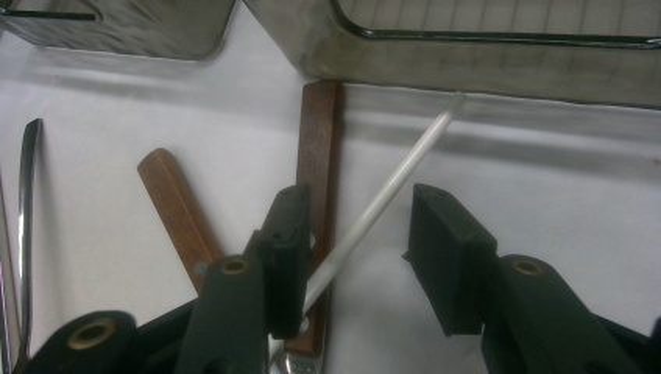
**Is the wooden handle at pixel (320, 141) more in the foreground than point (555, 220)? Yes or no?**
no

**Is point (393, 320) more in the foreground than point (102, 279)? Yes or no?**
yes

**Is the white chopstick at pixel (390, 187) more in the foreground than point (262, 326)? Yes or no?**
no

